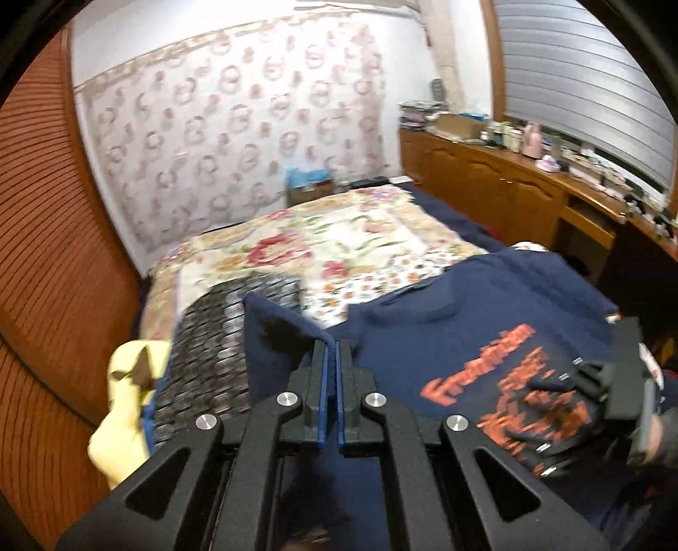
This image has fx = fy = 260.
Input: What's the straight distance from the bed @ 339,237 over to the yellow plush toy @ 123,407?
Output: Just about 93 cm.
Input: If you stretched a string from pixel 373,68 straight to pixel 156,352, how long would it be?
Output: Just about 231 cm.
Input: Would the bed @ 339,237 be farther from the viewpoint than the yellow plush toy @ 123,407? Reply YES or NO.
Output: YES.
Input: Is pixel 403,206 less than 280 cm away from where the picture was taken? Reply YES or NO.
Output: YES.
